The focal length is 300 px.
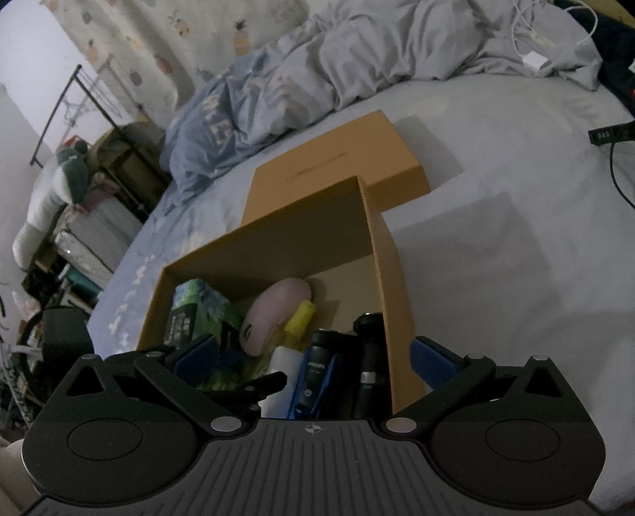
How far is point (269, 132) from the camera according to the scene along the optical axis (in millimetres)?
725

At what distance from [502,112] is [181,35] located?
1.37 m

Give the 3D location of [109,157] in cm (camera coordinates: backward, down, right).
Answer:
(-123.2, -58.4, -109.0)

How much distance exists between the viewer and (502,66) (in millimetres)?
461

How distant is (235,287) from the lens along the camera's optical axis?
39.1cm

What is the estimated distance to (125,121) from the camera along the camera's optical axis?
1.30 m

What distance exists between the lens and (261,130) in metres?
0.74

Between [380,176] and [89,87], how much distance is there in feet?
5.90

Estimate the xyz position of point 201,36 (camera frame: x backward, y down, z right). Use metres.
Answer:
(-0.975, -1.043, -0.509)

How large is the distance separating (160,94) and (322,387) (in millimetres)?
1594

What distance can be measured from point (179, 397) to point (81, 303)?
74.45 inches

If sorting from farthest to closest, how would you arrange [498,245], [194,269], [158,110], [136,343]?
[158,110], [136,343], [194,269], [498,245]

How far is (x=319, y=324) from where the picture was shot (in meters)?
0.33

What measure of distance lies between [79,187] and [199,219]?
701mm

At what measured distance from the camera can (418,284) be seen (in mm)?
292

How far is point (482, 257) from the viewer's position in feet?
0.88

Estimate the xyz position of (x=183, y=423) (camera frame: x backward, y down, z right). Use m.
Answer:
(-0.054, 0.034, -0.028)

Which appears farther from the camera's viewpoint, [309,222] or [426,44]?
[426,44]

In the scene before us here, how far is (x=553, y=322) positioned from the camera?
190 mm

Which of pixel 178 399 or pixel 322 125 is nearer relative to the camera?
pixel 178 399

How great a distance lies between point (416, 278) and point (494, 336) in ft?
0.35

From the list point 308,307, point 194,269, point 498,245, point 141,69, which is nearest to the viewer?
point 498,245
